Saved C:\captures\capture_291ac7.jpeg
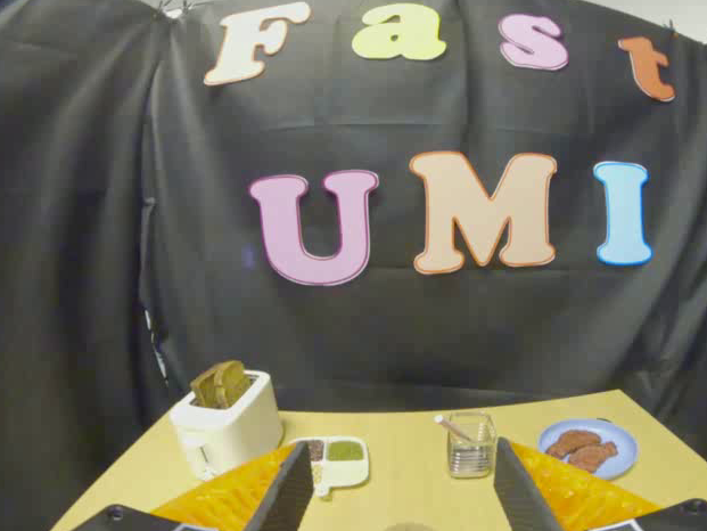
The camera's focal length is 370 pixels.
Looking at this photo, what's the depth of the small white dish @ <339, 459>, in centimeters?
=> Around 55.8 cm.
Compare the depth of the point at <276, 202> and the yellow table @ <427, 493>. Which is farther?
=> The point at <276, 202>.
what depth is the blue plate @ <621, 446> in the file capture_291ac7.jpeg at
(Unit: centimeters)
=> Around 45.2 cm.
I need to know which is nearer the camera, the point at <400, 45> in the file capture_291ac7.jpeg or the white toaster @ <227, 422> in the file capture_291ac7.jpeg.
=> The white toaster @ <227, 422> in the file capture_291ac7.jpeg.
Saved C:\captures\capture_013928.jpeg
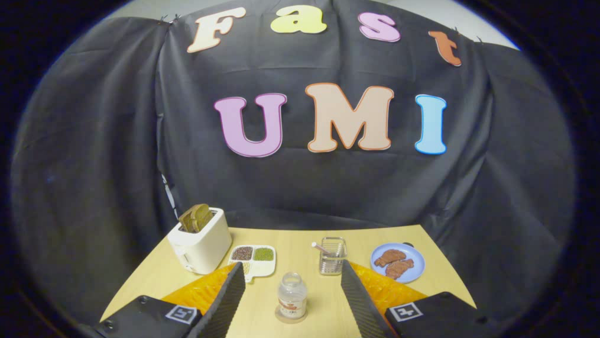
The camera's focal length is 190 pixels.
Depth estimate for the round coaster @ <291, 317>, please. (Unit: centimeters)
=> Around 31.6 cm.
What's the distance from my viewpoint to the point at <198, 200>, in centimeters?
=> Around 84.1 cm.
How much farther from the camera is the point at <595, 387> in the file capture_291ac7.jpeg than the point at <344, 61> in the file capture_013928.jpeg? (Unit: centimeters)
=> 14.0 cm.
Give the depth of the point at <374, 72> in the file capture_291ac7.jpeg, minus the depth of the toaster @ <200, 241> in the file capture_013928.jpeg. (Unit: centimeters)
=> 33.4 cm.
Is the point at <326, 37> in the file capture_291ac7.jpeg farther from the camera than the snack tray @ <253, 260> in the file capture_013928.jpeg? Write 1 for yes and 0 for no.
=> 1
